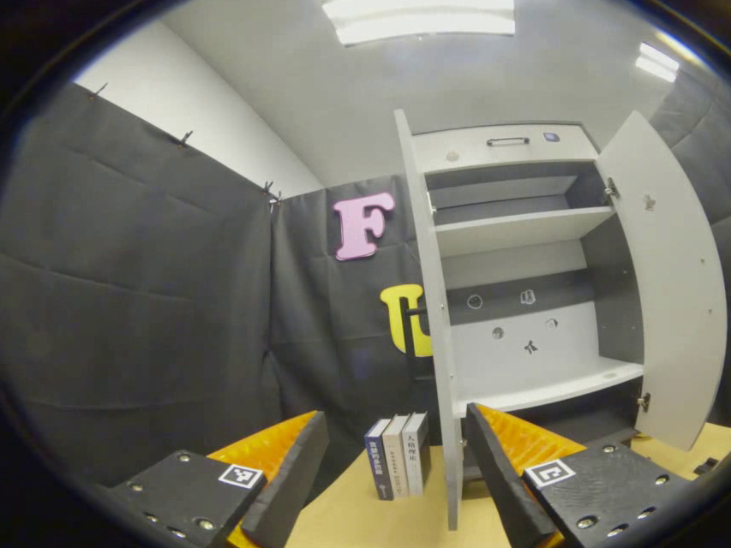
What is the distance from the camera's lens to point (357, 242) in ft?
4.053

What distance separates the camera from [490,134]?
1.953 feet

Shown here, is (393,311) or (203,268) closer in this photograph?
(203,268)

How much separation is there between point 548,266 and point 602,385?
464 mm

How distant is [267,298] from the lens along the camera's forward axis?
3.919ft

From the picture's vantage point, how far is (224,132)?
1.400 m

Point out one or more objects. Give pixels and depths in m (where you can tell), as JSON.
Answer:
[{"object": "shoe cabinet", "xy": [516, 266], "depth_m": 0.775}, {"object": "wooden table", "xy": [362, 523]}]

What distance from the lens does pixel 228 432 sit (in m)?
0.741

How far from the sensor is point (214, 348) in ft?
2.764

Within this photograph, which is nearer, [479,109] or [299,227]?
[299,227]

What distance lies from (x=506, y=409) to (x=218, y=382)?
907 mm

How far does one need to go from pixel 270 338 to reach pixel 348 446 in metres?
0.680

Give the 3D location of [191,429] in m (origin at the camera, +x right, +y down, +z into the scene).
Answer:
(-0.584, 0.557, 0.613)

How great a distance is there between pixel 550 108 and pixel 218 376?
10.169ft

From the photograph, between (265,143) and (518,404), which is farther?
(265,143)

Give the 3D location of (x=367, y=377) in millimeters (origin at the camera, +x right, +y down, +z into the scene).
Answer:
(-1, 490, 1073)

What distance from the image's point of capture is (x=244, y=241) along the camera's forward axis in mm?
1139

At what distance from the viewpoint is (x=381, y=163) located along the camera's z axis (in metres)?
2.795
